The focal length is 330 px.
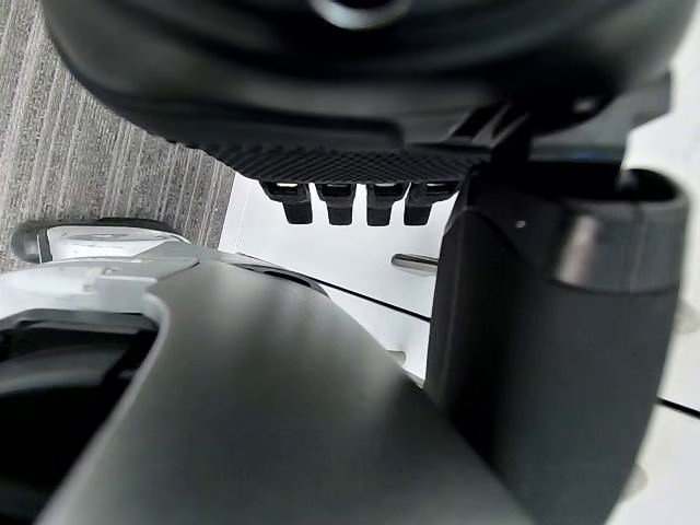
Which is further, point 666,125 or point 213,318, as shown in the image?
point 666,125

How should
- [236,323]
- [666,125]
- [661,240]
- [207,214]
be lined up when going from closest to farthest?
[661,240] → [236,323] → [666,125] → [207,214]

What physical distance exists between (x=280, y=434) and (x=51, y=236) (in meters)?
0.548

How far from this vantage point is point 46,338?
5.8 centimetres

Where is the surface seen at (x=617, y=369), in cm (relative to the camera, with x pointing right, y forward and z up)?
(3.3, 4.3, -1.1)

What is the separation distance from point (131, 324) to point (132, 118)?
39 mm

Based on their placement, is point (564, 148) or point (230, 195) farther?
point (230, 195)

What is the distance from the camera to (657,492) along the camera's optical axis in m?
0.109

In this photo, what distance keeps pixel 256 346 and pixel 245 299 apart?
0.94 inches

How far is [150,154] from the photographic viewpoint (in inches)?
18.69

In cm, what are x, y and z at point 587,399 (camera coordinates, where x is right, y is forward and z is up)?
(3.0, 4.5, -1.6)

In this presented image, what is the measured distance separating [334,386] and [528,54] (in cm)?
5.6

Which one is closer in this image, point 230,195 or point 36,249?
point 36,249

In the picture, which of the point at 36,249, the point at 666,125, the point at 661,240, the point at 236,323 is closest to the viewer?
the point at 661,240

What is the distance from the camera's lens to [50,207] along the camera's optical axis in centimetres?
42.3

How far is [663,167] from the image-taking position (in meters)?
0.117

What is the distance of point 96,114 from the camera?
429mm

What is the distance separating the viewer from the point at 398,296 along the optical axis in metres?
0.218

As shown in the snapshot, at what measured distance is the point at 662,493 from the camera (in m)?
0.108

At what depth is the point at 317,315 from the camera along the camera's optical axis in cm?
10.5

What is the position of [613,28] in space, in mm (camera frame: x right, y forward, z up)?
(32, 41, 33)

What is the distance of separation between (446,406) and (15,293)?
21.2 centimetres
